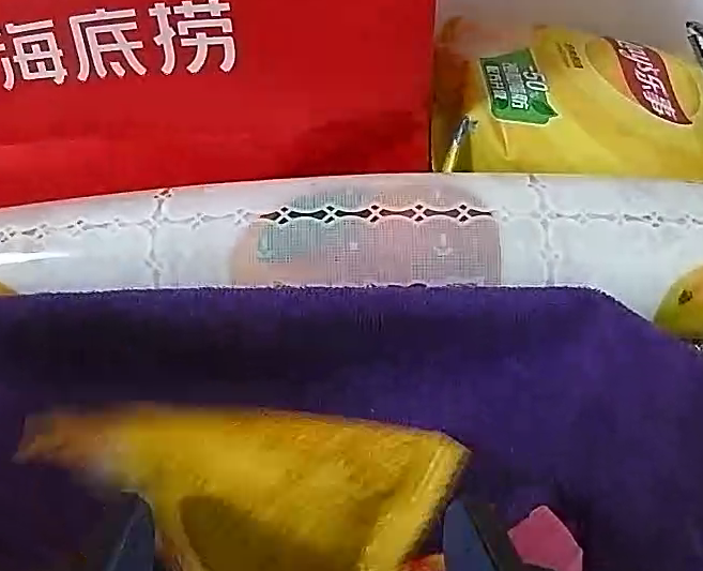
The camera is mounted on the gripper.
(1) Depth to the surface at [45, 500], please. (Unit: centimetres) Number only.
Solution: 17.6
(2) I need the depth offset of the surface at [223, 160] relative to the surface at [460, 556], please. (Unit: centimetres) Number only.
Solution: 13.2
(3) Distance between the surface at [688, 337] and the surface at [268, 136] please
(Unit: centimetres) Number only.
Solution: 16.3
(4) I want to know how far the surface at [688, 337] is from the camera. (Unit: centimetres) Number only.
Solution: 20.8
(5) What's the z-distance of the surface at [268, 136] from the camera (centimetres)? Number only.
Solution: 22.9
(6) what depth is the surface at [73, 239] at
(Unit: centimetres) Number only.
Solution: 20.0
(7) Tell me if the surface at [477, 144] is nearer to the camera than 13cm. Write 1 for yes and 0 for no.
Solution: 0
(8) Estimate how far the surface at [477, 144] lies from the surface at [460, 556] in the physical scene. (Unit: centimetres) Number only.
Solution: 17.1
